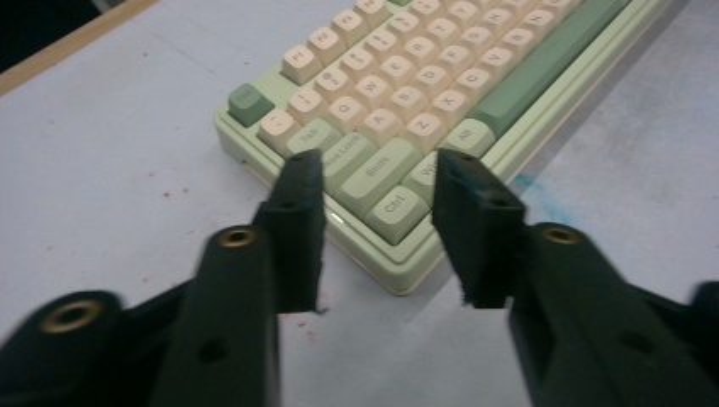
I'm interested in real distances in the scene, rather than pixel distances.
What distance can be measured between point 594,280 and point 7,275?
27.7 centimetres

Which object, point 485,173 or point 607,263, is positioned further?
point 485,173

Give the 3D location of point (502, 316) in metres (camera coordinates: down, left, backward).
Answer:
(0.045, -0.057, -0.147)

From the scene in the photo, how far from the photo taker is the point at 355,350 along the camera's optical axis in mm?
150

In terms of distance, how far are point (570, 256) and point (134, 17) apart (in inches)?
16.80

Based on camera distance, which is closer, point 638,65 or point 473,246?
point 473,246

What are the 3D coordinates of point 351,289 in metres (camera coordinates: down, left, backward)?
(0.038, 0.004, -0.165)

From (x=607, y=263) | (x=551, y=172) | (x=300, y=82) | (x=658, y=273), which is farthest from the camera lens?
(x=300, y=82)

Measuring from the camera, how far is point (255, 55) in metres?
0.279

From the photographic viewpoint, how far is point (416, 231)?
5.89 inches

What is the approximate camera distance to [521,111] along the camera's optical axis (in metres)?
0.173

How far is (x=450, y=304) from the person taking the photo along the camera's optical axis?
0.502 feet

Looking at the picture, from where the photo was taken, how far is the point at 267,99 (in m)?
0.195

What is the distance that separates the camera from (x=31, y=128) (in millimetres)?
280

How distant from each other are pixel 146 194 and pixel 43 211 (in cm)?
7.1

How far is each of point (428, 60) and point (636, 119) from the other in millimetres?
110

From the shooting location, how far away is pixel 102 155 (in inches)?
9.76

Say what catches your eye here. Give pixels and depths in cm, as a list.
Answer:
- keyboard [399,102]: 17.8 cm
